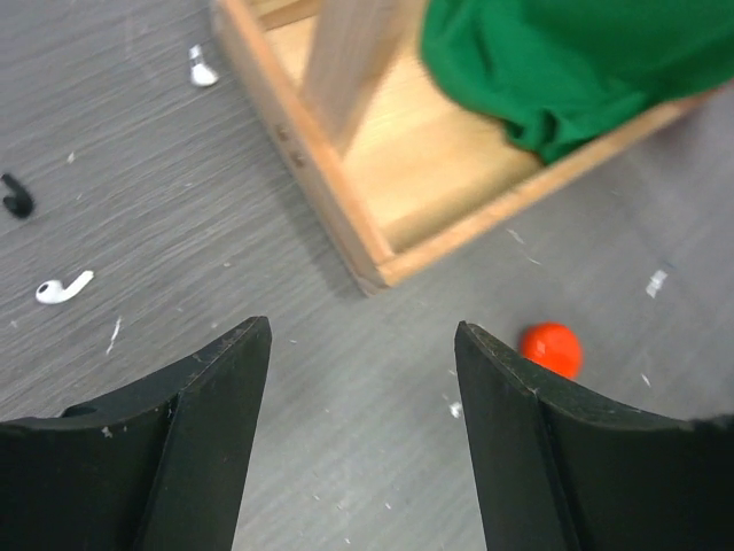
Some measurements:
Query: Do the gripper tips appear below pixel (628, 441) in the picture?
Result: no
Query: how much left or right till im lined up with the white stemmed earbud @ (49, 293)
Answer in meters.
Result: left: 0.192 m
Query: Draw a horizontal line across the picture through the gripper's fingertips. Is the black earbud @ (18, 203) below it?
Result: no
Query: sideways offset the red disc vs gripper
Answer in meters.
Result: right: 0.141 m
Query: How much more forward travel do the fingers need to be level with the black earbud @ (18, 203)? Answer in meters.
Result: ~0.126 m
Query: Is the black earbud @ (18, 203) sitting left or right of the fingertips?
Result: left
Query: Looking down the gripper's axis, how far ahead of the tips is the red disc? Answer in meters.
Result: ~0.097 m
